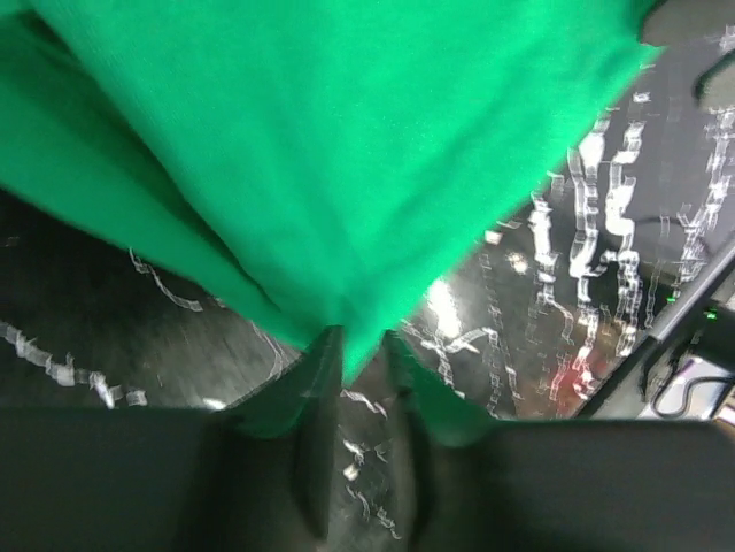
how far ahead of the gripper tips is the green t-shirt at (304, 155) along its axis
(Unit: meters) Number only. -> 0.031
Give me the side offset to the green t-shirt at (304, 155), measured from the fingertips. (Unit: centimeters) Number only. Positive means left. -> 1.7
